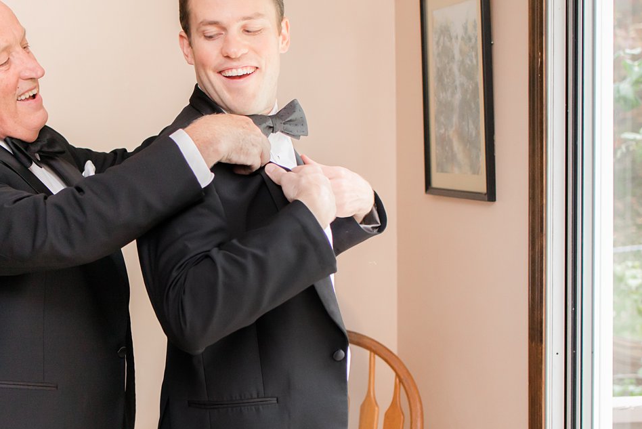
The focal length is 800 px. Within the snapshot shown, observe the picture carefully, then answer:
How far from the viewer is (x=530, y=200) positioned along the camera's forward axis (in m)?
2.05

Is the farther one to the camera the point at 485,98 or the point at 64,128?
the point at 64,128

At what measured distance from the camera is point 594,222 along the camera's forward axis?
2.00m

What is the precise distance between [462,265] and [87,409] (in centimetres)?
128

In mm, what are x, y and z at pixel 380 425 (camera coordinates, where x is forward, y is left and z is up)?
(2968, -211, -765)

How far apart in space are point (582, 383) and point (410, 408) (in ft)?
1.42

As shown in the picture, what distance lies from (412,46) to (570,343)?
1.21 meters

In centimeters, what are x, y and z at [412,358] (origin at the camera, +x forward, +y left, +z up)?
(287, -32, -50)

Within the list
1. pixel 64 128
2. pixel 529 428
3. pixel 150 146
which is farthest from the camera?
pixel 64 128

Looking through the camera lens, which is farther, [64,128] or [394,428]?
[64,128]

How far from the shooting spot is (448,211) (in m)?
2.56

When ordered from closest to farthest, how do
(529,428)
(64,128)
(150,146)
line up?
(150,146) < (529,428) < (64,128)

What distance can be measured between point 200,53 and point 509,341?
4.09 ft

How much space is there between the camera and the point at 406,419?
2.78 metres

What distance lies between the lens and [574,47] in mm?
1973

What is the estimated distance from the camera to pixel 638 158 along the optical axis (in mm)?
1903

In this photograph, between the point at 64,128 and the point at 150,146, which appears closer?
the point at 150,146

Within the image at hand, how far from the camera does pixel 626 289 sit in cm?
196

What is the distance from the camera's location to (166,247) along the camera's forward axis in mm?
1262

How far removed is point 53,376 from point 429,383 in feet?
4.89

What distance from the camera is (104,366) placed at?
1.63 metres

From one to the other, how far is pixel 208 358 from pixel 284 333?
0.44 ft

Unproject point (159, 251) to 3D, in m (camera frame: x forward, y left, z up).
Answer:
(1.28, 0.26, -0.06)
